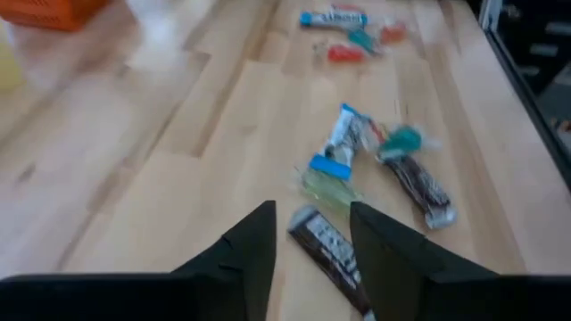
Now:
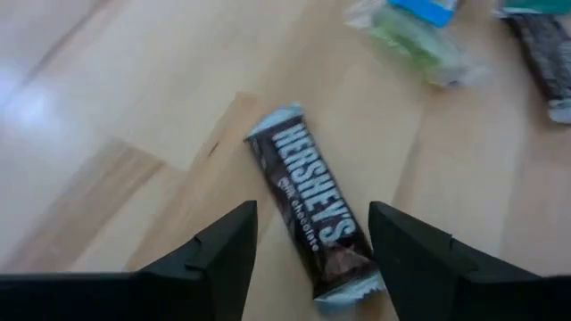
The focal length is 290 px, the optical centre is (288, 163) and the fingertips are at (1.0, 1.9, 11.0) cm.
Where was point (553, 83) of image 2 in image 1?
[422, 202]
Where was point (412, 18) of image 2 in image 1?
[327, 177]
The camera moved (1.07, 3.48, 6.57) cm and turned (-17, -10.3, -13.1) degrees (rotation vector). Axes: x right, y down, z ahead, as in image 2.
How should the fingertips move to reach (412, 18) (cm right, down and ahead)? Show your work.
In image 1: (327, 177)
Lens distortion: small
Corrected for the turn = (327, 177) rotated by (17, 10.3, 13.1) degrees = (389, 104)
Parallax in y = 104 - 18 = 86 px
Pixels from centre = 104 - 163 = -59 px
Depth = (focal length * move down - pixels from centre * move ahead) / parallax = (290 * 3.48 - (-59) * 6.57) / 86 = (1009.2 - (-387.63)) / 86 = 1396.83 / 86 = 16.2 cm
Right of the camera ≈ 7.1 cm
Down from the camera ≈ -8.2 cm
Offset = (right, down, depth) - fingertips = (7.1, -8.2, 16.2) - (1.0, 1.9, 11.0) = (6.1, -10.1, 5.2) cm
If I closed now, would that point be between the fingertips? no
